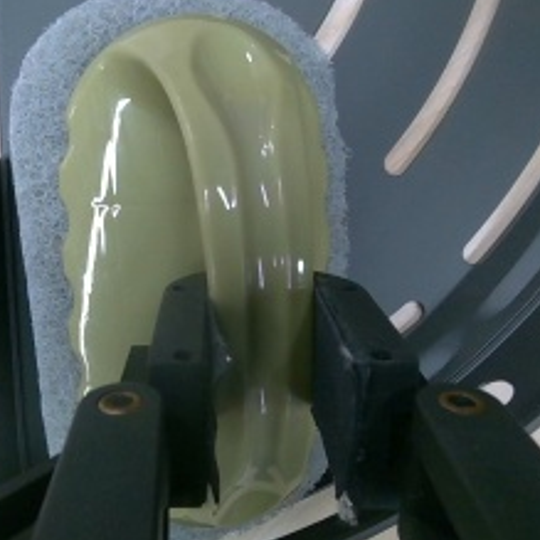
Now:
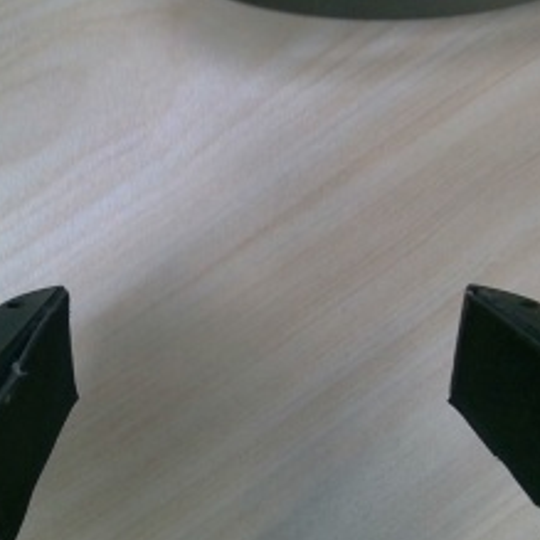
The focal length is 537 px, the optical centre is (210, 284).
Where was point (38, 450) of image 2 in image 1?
on the gripper
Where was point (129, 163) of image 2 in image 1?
out of view
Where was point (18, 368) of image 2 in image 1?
on the gripper
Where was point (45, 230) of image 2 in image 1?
out of view
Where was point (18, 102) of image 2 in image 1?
out of view
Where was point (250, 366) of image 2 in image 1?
out of view
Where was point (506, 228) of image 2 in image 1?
out of view
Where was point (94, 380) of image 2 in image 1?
out of view
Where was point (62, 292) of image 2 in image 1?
on the gripper
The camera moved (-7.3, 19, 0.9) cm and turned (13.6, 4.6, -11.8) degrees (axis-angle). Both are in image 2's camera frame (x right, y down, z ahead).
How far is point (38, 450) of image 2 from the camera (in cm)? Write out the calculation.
Match in image 1: it moves with the camera, so can't triangulate
Depth by eye ≈ 8.3 cm
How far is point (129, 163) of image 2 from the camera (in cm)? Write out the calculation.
Match in image 1: out of view, so can't triangulate
Depth by eye ≈ 14.0 cm
